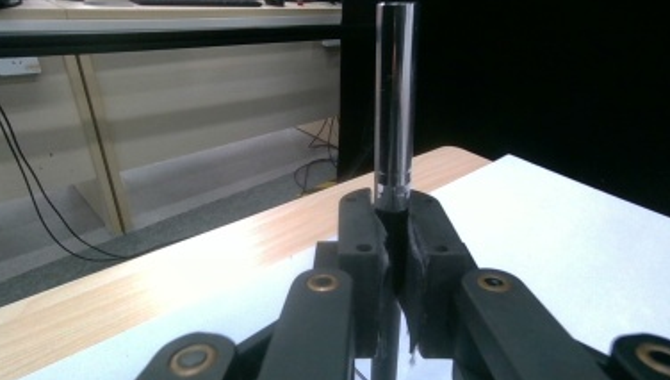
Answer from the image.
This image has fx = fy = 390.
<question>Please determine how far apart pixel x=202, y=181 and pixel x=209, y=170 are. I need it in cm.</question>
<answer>approx. 9.4 cm</answer>
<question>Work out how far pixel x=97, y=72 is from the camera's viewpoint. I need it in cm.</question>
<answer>approx. 116.1 cm</answer>
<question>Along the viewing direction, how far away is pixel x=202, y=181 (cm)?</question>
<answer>approx. 176.7 cm</answer>
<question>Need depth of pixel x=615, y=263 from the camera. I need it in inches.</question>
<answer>approx. 14.4 in</answer>
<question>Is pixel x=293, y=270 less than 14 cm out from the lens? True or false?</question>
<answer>false</answer>
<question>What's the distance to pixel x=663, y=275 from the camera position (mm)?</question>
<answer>approx. 355 mm</answer>
